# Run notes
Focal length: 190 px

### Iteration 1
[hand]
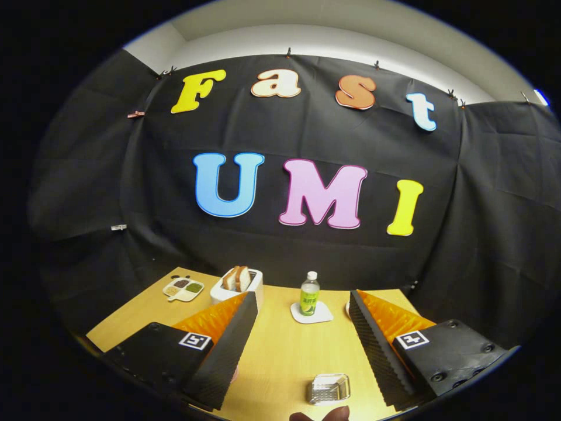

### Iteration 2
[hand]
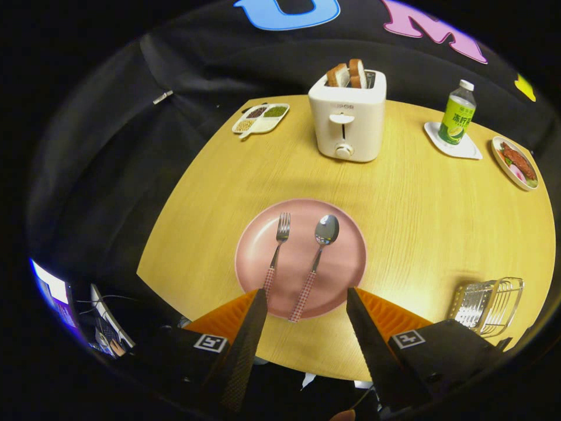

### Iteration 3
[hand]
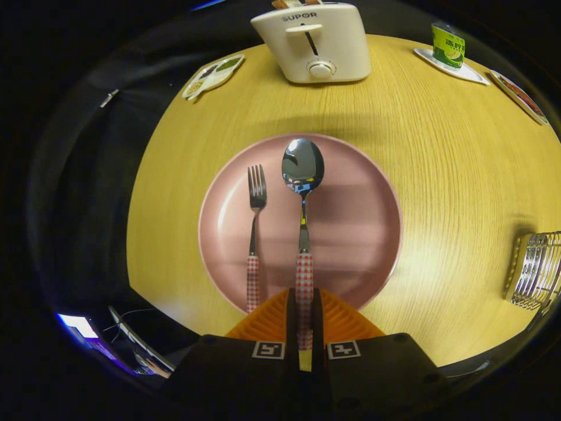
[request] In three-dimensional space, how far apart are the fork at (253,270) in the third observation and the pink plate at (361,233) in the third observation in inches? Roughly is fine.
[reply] 5 inches
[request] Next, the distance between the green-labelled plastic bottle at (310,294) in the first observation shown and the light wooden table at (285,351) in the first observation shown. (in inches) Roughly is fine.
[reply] 9 inches
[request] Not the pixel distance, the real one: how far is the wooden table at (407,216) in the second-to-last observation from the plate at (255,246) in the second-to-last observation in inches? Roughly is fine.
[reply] 11 inches
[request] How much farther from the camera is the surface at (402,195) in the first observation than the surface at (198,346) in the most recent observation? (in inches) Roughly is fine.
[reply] 27 inches
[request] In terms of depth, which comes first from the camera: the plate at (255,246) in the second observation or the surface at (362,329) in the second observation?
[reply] The surface at (362,329) in the second observation
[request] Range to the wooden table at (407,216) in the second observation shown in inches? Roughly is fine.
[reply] 11 inches
